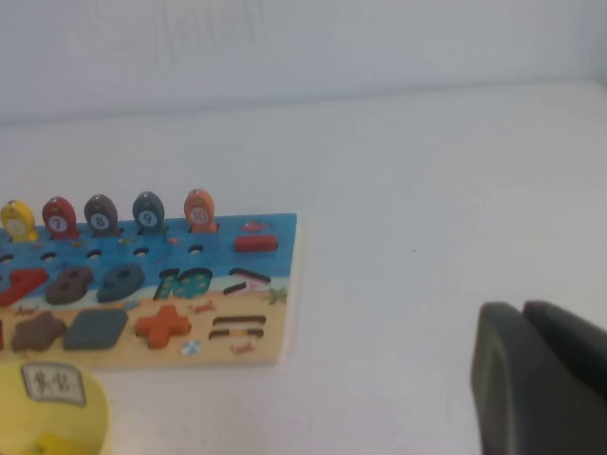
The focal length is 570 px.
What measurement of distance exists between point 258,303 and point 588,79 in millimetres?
523

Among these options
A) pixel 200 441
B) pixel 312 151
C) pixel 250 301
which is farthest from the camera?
pixel 312 151

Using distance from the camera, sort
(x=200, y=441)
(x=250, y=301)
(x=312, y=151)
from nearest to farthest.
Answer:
(x=200, y=441), (x=250, y=301), (x=312, y=151)

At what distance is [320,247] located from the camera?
0.439 m

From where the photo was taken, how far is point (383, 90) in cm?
69.3

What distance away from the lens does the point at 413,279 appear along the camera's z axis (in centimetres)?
39.3

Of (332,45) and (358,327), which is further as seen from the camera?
(332,45)

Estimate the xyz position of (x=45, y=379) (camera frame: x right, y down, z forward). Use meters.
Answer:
(-0.134, 0.078, 0.310)

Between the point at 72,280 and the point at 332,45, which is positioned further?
the point at 332,45

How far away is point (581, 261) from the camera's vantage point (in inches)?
15.29

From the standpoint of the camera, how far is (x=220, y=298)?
1.280 feet

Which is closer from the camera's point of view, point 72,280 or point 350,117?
point 72,280

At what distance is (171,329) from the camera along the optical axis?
36.4cm

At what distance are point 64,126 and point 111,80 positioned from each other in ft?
0.299

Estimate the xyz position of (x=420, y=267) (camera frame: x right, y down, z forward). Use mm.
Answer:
(88, 24, 404)

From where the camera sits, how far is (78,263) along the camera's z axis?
0.433m

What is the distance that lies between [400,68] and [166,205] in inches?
13.17

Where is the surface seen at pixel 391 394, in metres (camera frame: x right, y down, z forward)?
(0.051, 0.087, 0.310)

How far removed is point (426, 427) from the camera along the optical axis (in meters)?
0.291

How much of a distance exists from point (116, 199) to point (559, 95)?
1.599 ft

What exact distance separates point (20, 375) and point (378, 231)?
0.266m

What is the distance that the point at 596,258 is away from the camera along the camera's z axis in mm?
389

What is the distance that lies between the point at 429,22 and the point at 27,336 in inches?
20.56
